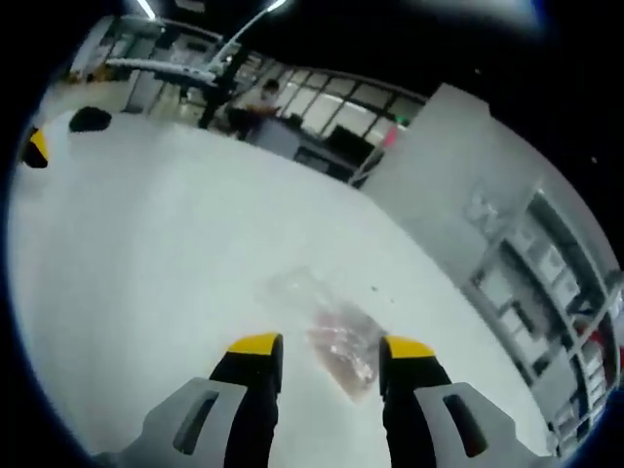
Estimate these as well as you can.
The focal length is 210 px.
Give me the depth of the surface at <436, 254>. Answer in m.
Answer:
roughly 2.062 m
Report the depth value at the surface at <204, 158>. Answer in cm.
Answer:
roughly 30.5 cm
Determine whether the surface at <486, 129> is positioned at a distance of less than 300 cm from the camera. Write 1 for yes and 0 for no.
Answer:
1
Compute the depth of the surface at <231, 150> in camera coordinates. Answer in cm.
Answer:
roughly 41.6 cm
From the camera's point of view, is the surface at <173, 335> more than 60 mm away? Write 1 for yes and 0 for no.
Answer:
1
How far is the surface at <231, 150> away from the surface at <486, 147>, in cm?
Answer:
roughly 263.6 cm
